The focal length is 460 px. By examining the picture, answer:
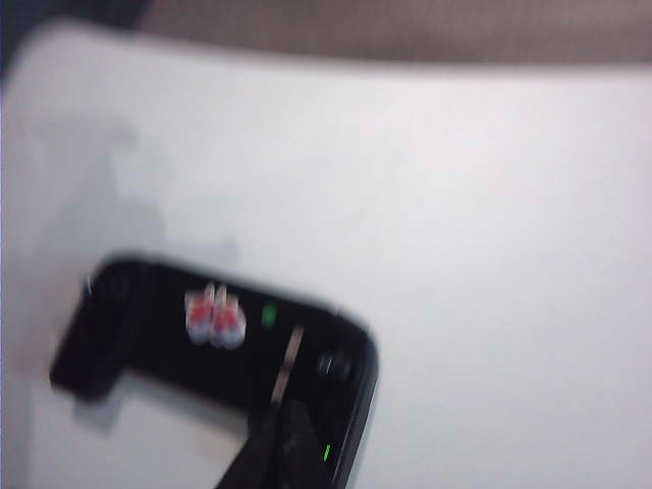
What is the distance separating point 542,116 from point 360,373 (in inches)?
8.31

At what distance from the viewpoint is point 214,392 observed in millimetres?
296

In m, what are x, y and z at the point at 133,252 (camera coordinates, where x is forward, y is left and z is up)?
(0.380, 0.162, -0.007)

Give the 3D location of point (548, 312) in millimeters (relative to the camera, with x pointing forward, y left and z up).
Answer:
(280, -130, -42)

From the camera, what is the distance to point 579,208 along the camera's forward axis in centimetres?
29.2

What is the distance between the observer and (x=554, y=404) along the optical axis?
26.5 cm

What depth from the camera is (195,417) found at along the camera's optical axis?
1.066ft

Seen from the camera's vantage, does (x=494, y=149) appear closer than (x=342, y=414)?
No

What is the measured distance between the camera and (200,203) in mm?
376

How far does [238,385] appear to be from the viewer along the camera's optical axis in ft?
0.956

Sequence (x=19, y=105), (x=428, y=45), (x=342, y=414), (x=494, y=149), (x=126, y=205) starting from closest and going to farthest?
(x=342, y=414), (x=494, y=149), (x=126, y=205), (x=19, y=105), (x=428, y=45)

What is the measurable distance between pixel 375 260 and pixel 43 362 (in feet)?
0.923

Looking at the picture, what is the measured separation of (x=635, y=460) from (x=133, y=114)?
452 millimetres

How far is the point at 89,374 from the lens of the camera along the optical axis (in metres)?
0.319

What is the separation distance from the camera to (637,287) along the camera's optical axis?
0.270 metres

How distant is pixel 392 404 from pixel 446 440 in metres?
0.037

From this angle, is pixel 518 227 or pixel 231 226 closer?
pixel 518 227

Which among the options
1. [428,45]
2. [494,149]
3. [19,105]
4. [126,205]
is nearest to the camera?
[494,149]

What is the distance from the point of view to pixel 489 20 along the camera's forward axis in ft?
3.762

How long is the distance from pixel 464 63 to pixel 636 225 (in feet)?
3.155

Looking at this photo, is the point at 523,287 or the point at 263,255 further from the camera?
the point at 263,255

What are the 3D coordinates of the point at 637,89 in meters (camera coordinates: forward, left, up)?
(0.304, -0.200, 0.101)

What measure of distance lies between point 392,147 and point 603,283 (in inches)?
6.45
